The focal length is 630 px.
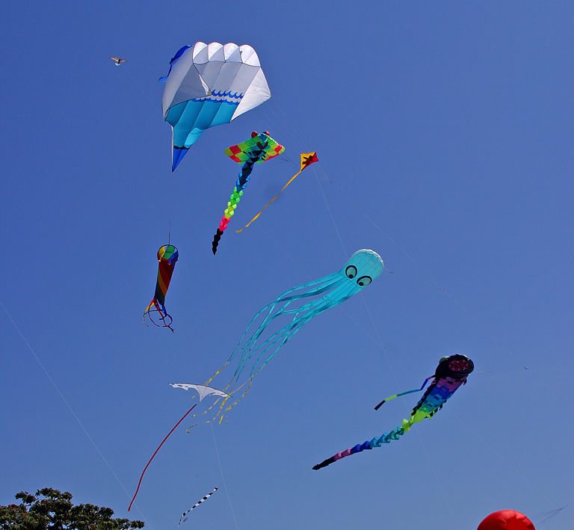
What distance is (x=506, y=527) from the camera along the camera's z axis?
11047 mm

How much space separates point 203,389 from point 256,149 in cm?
781

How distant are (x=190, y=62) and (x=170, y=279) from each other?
7.24m

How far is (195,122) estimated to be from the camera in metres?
20.1

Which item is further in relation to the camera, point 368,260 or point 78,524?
point 78,524

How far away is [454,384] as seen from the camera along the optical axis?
16641mm

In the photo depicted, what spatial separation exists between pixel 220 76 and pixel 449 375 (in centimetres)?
1118

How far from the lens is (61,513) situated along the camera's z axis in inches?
905

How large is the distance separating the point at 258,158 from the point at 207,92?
8.32 feet

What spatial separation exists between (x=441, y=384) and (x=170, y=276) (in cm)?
1001

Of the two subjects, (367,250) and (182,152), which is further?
(182,152)

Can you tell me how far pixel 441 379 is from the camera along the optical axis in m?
16.6

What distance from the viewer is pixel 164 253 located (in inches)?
863

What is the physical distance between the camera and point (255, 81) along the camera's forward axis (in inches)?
805

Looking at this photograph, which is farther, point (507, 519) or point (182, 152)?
point (182, 152)

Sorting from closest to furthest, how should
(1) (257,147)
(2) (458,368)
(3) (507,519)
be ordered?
(3) (507,519) → (2) (458,368) → (1) (257,147)

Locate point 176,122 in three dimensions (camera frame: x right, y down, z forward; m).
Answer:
(-3.52, -4.53, 20.12)

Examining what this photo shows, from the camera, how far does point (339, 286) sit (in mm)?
17359

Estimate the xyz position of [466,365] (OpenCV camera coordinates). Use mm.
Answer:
(4667, 2620, 16375)

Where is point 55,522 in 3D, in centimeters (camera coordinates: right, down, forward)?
(-836, 932, 2280)

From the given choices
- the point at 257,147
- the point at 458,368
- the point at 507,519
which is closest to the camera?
the point at 507,519

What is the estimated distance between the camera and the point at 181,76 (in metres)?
19.3

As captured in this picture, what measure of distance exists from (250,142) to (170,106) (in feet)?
8.97
